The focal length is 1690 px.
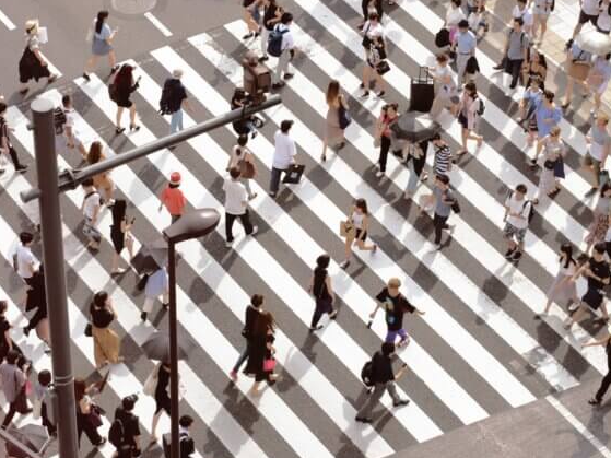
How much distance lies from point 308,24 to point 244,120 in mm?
15770

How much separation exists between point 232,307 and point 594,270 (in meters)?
5.35

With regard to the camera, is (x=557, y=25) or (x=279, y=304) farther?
(x=557, y=25)

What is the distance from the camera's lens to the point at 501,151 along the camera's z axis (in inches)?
1119

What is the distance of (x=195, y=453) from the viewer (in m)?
22.9

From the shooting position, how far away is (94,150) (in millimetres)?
25703

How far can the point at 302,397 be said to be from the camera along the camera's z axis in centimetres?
2421

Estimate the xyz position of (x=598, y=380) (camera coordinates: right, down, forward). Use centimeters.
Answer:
(419, 217, 2463)

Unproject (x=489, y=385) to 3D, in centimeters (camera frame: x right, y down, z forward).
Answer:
(262, 223, 2447)

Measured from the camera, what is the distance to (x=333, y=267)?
26262mm

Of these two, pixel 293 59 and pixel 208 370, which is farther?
pixel 293 59

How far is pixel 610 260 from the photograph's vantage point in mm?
26225

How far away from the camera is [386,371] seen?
2365cm

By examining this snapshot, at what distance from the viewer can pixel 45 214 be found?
14.5 metres

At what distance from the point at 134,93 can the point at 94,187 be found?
134 inches

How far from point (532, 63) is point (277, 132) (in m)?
4.39

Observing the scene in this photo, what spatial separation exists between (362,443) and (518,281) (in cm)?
412

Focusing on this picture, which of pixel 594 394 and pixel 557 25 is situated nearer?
pixel 594 394

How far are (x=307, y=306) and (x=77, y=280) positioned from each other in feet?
11.7

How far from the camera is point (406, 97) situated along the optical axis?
96.1 ft

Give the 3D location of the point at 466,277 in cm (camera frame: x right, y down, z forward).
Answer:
(246, 73, 2615)
